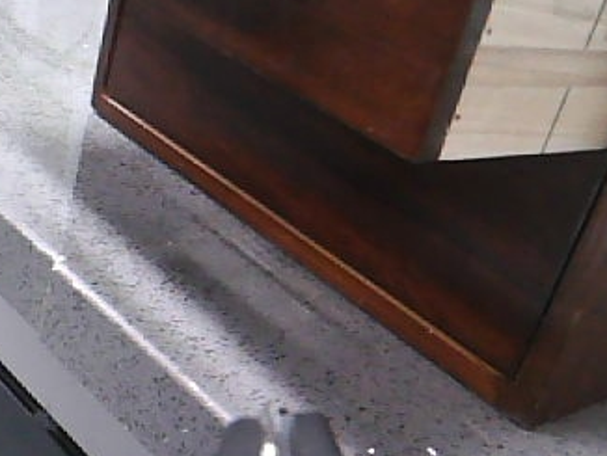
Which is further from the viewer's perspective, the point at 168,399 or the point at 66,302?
the point at 66,302

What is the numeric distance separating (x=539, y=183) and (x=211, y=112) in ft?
0.644

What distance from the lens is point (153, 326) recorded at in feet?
1.184

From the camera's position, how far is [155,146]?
52.2 centimetres

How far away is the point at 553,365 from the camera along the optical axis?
0.355 metres

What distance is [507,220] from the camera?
366mm

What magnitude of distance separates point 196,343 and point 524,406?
13.1 cm

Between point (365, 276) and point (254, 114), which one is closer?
point (365, 276)

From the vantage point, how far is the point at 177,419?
0.336 meters

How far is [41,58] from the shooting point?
642 millimetres

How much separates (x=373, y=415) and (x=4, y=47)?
0.431 metres

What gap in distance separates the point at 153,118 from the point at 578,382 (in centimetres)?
28.0

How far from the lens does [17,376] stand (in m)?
0.432

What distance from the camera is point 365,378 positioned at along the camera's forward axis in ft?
1.198

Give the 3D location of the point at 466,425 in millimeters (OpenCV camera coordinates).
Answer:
(63, 76, 353)

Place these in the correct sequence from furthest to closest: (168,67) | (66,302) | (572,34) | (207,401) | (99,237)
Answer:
(168,67) → (99,237) → (66,302) → (207,401) → (572,34)

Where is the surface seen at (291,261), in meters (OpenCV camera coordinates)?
(-0.006, 0.017, 0.448)

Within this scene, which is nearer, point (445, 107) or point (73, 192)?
point (445, 107)

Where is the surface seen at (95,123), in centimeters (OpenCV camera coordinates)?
(-12.6, -6.3, 54.8)

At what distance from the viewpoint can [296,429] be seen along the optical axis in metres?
0.108

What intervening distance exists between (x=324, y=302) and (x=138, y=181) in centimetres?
13.5

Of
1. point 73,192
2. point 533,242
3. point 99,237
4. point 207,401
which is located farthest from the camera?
point 73,192

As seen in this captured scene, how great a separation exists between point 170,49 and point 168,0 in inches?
6.32
